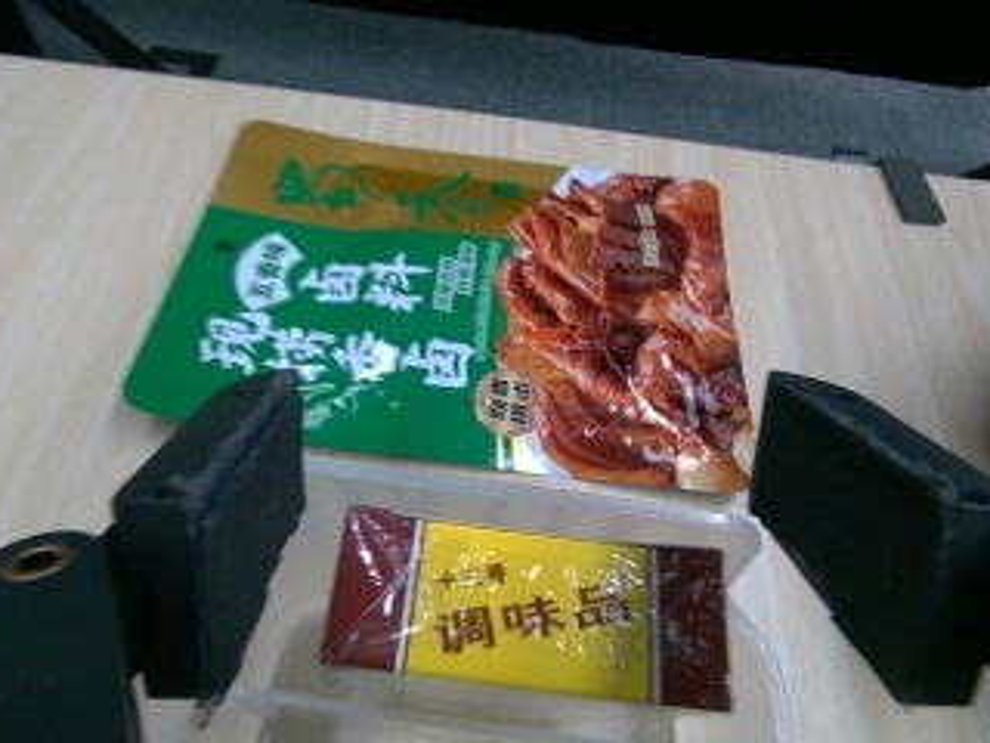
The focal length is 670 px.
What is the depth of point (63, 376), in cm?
25.1
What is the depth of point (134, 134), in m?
0.32
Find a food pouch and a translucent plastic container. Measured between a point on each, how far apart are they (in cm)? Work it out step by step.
Food pouch: pixel (546, 611), depth ≈ 9.9 cm
Translucent plastic container: pixel (276, 698), depth ≈ 18.8 cm
Gap across the image ≈ 8.7 cm
Depth gap = 18.8 − 9.9 = 8.9 cm
Straight-line distance = √(gap across the image² + depth gap²) = √(8.7² + 8.9²) = 12.4 cm
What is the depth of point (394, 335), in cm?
26.2
